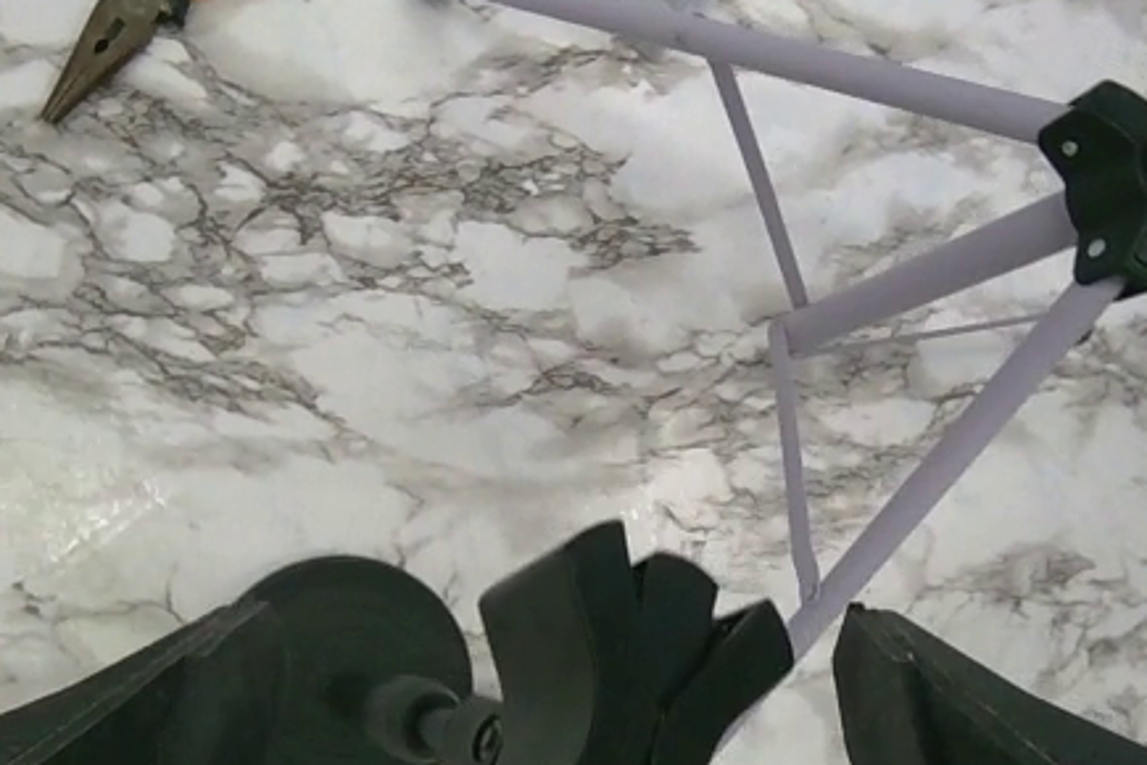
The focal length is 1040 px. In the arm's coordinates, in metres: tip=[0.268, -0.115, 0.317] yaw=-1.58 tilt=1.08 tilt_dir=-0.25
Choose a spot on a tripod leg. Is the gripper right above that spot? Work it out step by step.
Tripod leg: at (1079, 304)
Where the gripper would land: (286, 648)
Gap right in the image ~ 0.200 m
Gap up in the image ~ 0.102 m
Image right, in the arm's axes = (cos(yaw), sin(yaw)) = (cos(-1.58), sin(-1.58)) = (-0.009, -1.000)
Image up, in the arm's axes = (-sin(yaw), cos(yaw)) = (1.000, -0.009)
Move = gap right * image right + gap up * image up = 0.200 * (-0.009, -1.000) + 0.102 * (1.000, -0.009) = (0.100, -0.201) m
Goal = tip + move = (0.268, -0.115) + (0.100, -0.201) = (0.368, -0.316) m
Length of the move = sqrt(0.100**2 + (-0.201)**2) = 0.225 m
Lined up (within 0.02 m)? 0.225 >= 0.02, so no
